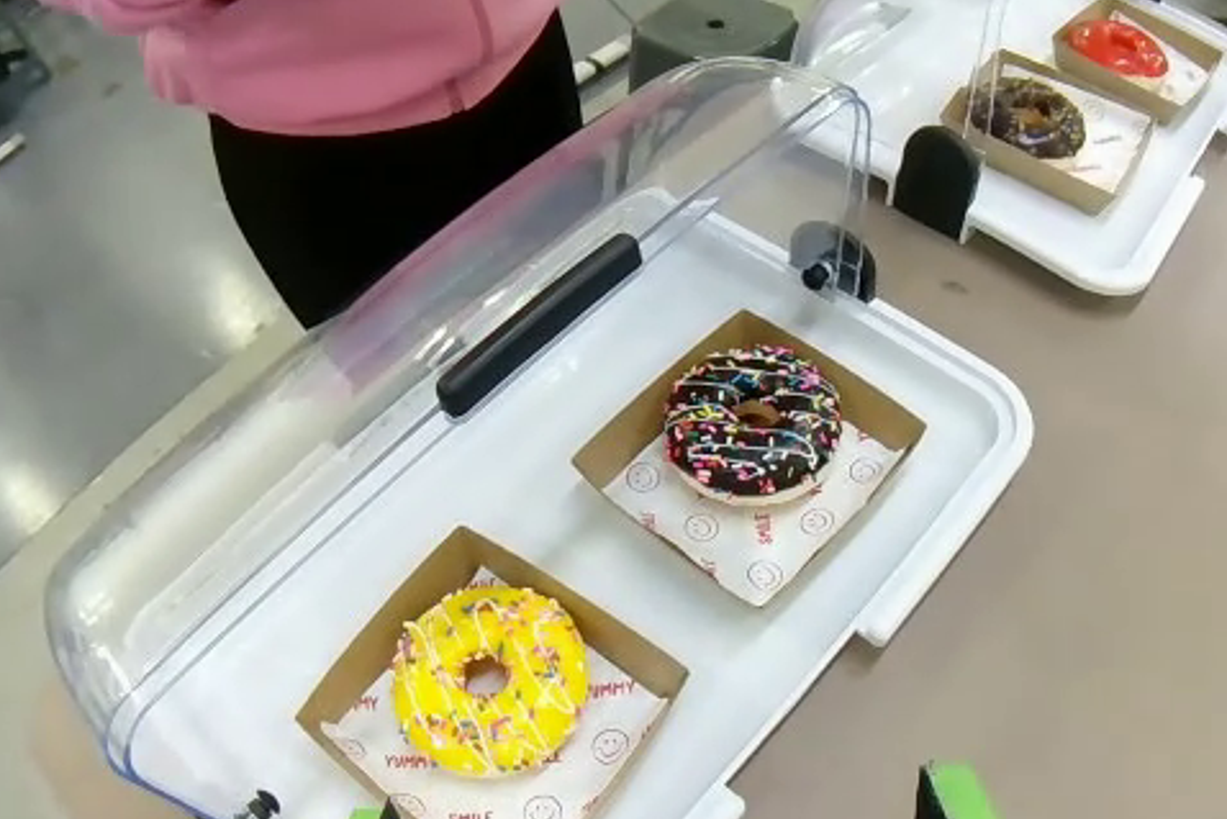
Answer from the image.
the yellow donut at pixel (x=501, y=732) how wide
0.091 m

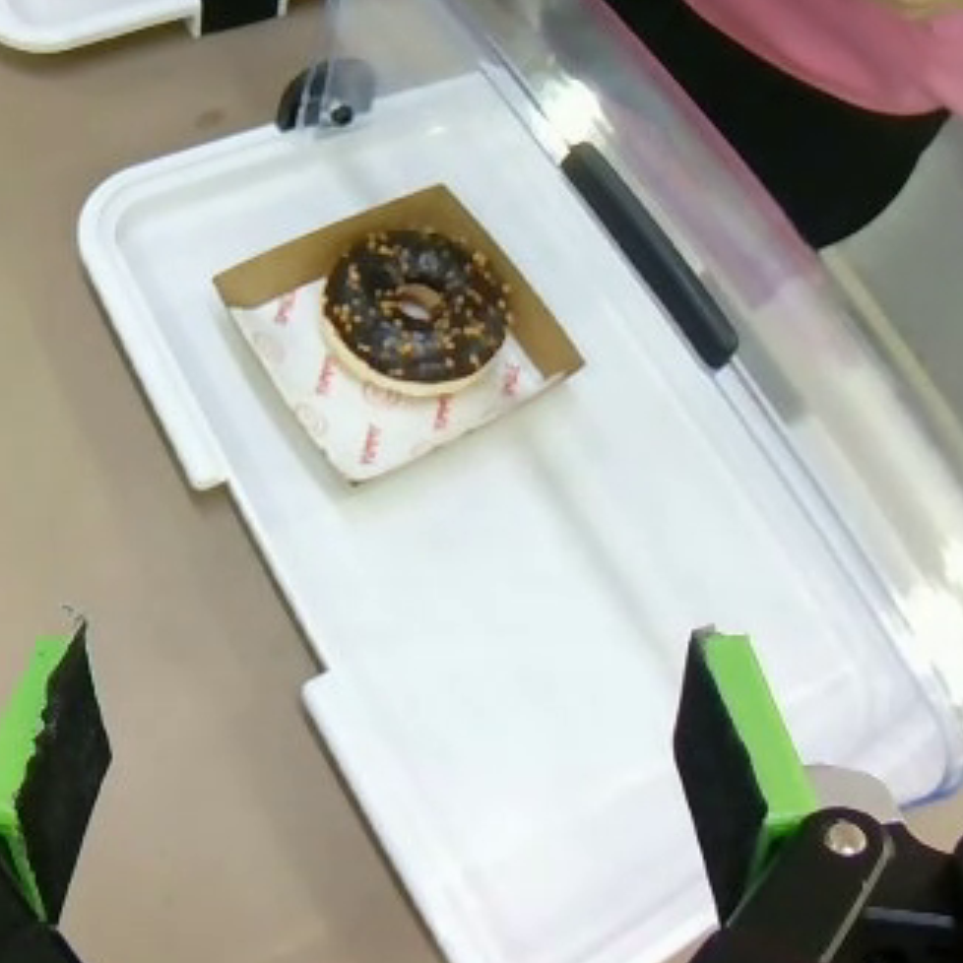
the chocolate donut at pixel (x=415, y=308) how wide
0.091 m

